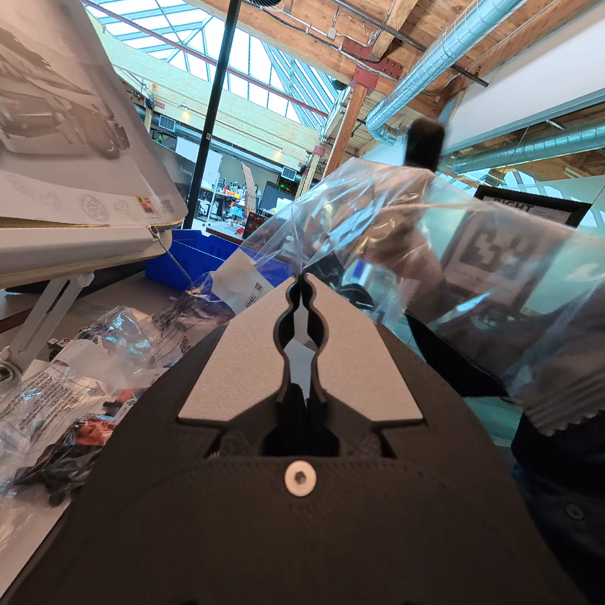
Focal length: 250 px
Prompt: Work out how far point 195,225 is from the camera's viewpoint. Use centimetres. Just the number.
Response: 477.4

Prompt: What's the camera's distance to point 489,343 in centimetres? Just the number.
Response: 15.9

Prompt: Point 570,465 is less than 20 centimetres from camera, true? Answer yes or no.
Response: No

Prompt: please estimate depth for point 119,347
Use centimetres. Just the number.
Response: 29.7

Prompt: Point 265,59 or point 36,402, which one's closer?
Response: point 36,402

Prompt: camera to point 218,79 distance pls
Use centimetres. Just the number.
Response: 129.7

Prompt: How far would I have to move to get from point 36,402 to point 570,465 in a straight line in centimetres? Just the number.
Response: 54.1

